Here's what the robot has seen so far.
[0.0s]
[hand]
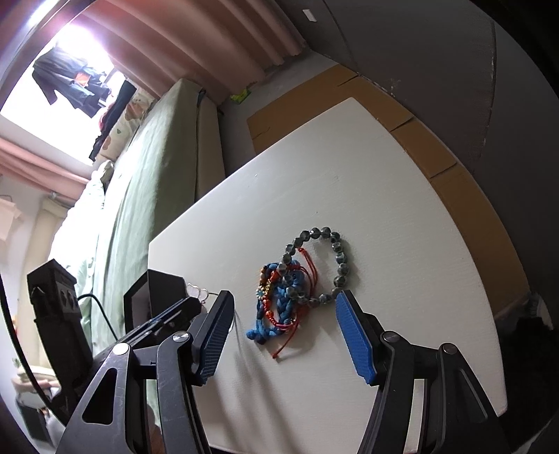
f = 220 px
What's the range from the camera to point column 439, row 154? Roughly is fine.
52 centimetres
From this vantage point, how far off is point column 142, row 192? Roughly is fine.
53 centimetres
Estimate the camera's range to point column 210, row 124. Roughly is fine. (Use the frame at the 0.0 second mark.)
102 centimetres
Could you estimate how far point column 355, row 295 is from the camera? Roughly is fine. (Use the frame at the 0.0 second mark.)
16 centimetres
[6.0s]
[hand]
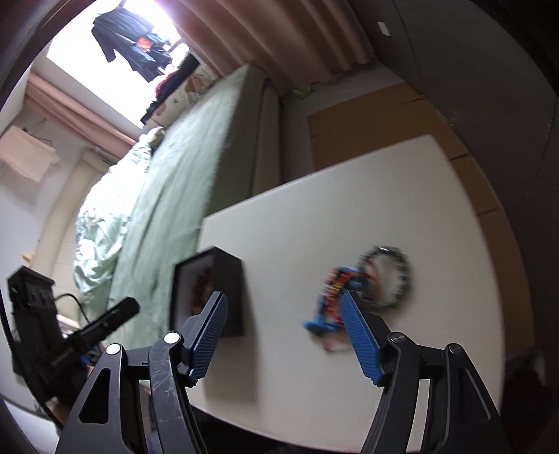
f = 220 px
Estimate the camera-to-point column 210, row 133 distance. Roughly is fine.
70 centimetres
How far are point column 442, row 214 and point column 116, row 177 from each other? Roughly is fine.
166 centimetres
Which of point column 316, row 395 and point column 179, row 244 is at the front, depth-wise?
Point column 316, row 395
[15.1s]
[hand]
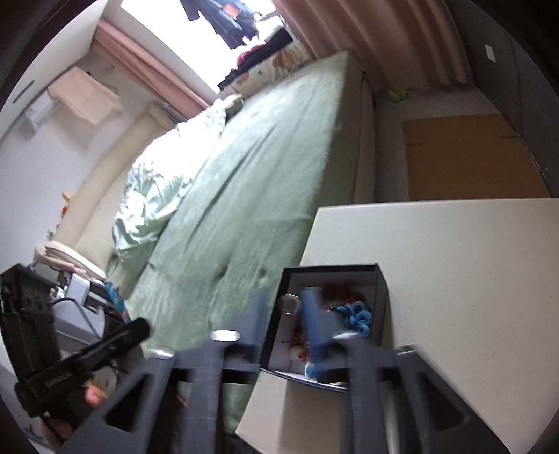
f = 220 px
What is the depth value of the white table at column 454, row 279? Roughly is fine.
16 centimetres
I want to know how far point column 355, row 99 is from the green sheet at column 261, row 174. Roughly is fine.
55 centimetres
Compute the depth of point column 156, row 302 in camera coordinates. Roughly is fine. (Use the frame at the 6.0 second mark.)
42 centimetres
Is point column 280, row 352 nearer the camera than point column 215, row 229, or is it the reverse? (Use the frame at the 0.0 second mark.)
Point column 280, row 352
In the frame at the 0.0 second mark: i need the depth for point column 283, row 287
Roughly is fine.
18 centimetres
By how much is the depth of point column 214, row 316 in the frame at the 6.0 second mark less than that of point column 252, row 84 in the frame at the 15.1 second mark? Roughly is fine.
134 centimetres
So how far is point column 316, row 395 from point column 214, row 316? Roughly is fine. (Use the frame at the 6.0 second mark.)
17 centimetres
